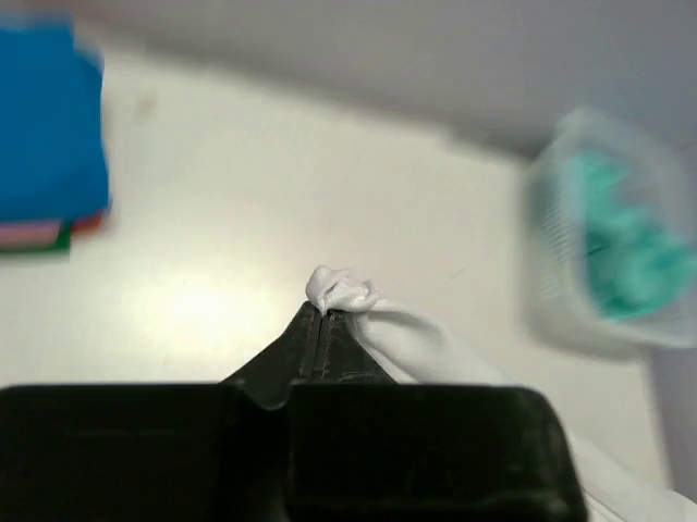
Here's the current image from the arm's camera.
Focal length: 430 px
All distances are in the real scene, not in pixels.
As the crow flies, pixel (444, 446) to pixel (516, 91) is 69 cm.
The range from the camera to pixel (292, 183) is 57 cm.
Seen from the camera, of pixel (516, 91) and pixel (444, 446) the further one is pixel (516, 91).
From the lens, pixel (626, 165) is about 74 cm away.
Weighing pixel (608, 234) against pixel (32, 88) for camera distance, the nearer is pixel (32, 88).
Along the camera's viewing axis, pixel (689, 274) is 66 cm out.
